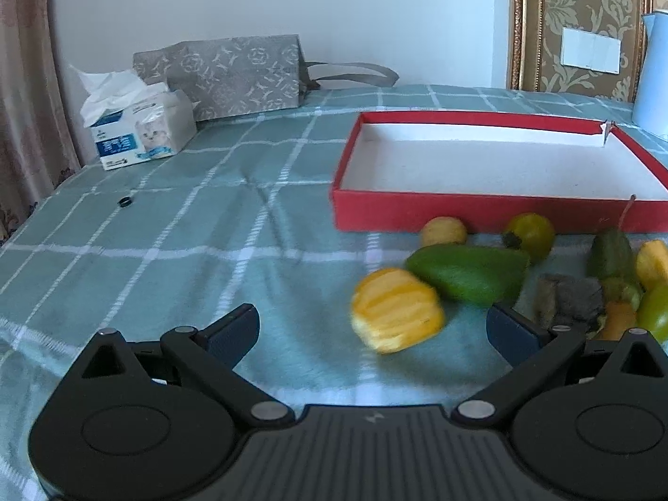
Which side of the tissue box located at x=155, y=126 do I nudge, left or right, so it ends up closer to the middle of the image? Answer in JSON. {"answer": "left"}
Which way should the tissue box located at x=155, y=126 slide to get closer to the centre of the photo, left or right? Answer in JSON. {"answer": "right"}
